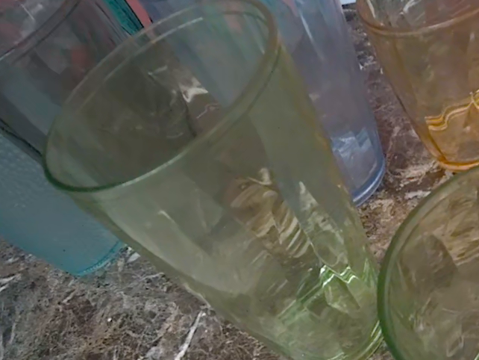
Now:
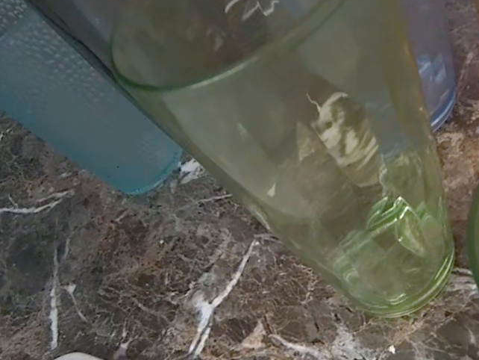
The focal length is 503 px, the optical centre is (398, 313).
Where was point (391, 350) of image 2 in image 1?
out of view
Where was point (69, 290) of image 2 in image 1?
out of view
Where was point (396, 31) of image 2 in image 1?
[306, 124]
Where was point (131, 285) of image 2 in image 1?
out of view
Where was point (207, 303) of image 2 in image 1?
out of view
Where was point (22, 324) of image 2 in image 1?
out of view
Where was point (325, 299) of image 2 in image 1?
out of view
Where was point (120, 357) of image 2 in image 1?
out of view
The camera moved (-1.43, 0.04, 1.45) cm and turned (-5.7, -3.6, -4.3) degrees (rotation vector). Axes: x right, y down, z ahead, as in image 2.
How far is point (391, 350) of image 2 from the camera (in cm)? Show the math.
Same point in image 1: out of view, so can't triangulate
Estimated depth ≈ 23.5 cm
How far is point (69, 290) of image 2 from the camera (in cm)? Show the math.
Same point in image 1: out of view, so can't triangulate
Estimated depth ≈ 33.4 cm
